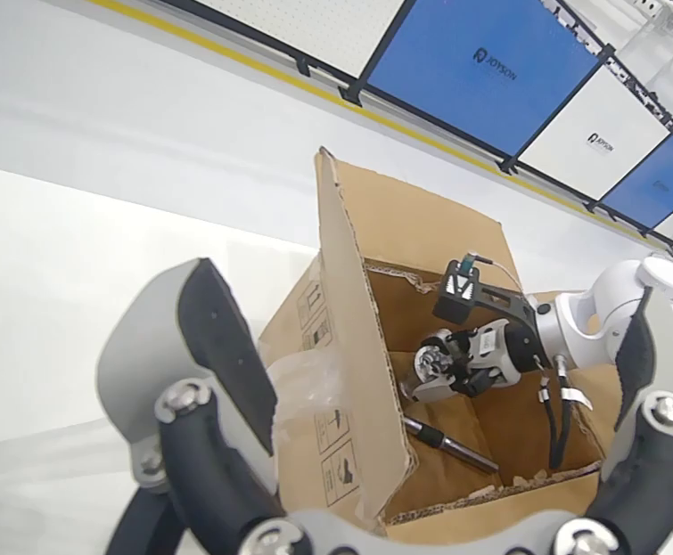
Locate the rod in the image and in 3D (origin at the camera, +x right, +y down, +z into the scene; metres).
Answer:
(445, 441), at (0.130, 0.201, 0.506)

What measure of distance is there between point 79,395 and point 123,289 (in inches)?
4.61

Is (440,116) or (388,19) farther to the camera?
(440,116)

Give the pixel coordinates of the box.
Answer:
[349,296]

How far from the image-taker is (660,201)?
12.273ft

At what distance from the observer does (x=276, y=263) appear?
0.597m

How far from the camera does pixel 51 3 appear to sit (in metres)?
1.722

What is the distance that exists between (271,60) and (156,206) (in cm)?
133.6

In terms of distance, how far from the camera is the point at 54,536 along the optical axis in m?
0.336

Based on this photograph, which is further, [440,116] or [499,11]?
[440,116]

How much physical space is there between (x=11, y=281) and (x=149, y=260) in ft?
0.389

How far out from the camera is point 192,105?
176.4 centimetres

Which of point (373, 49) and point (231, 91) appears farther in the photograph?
point (373, 49)

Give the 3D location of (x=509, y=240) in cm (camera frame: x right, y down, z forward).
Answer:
(103.0, -22.7, 242.6)

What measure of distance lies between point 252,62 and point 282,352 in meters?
2.134

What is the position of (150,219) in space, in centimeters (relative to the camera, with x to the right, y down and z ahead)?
(-21.4, -6.8, 54.4)

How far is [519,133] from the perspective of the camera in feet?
9.605

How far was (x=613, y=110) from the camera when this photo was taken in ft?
9.162

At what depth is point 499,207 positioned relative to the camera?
8.703 feet
